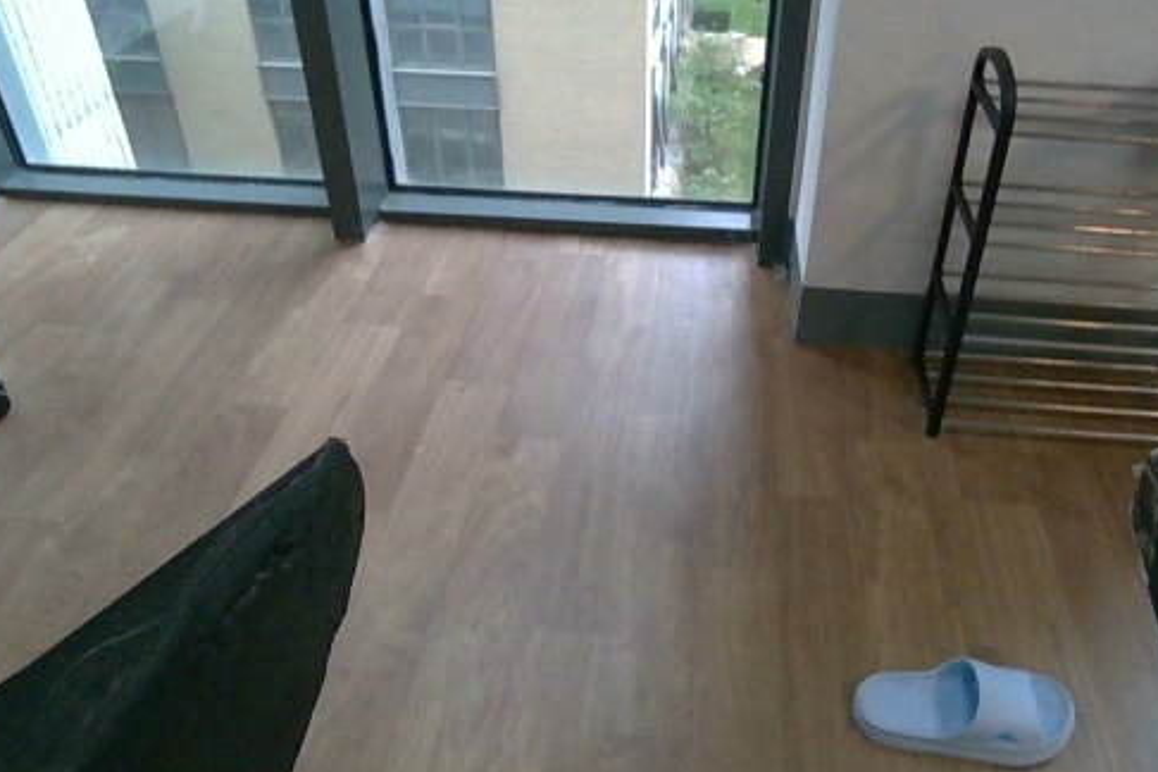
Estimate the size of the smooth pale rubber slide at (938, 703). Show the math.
Physical size ≈ 20.5 cm
Endpoints: (855, 690), (1074, 726)
Size in the image = √((1074 − 855)² + (726 − 690)²) = 222 px
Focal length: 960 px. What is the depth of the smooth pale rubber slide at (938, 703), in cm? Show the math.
Distance from the camera = focal length × physical size ÷ size in the image = 960 × 20.5 ÷ 222 = 88.6 cm
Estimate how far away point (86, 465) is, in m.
1.222
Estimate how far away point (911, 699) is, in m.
0.916
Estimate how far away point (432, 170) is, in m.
1.857
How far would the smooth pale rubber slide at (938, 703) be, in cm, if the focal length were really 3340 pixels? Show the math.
Distance from the camera = focal length × physical size ÷ size in the image = 3340 × 20.5 ÷ 222 = 308.4 cm
